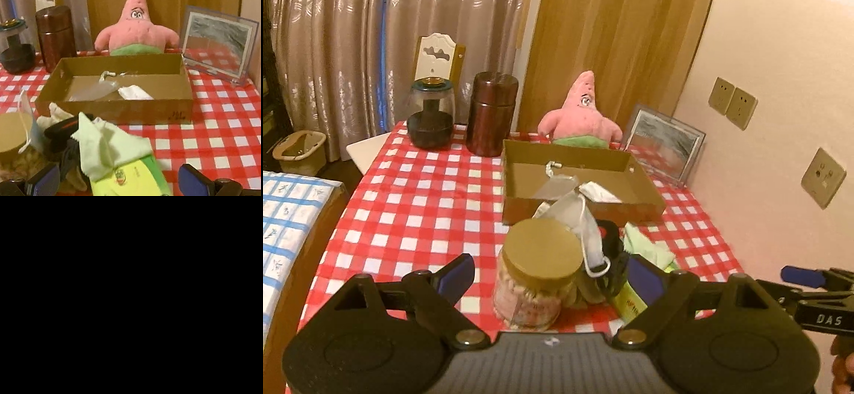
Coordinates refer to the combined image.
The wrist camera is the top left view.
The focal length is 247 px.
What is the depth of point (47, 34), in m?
0.672
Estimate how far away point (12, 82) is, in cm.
71.6
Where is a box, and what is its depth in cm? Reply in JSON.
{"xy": [119, 108], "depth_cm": 50.1}
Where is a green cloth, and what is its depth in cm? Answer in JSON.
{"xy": [106, 144], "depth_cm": 32.5}
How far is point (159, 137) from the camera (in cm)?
49.0
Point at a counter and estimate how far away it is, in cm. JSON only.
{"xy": [235, 144], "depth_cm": 44.9}
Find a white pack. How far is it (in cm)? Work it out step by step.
Position in the image: (136, 92)
Edges: (118, 92), (147, 92)
Span in pixels = 147 − 118 = 29 px
True span ≈ 6.8 cm
Distance from the camera = focal length × true span / span in pixels = 247 × 6.8 / 29 = 57.9 cm
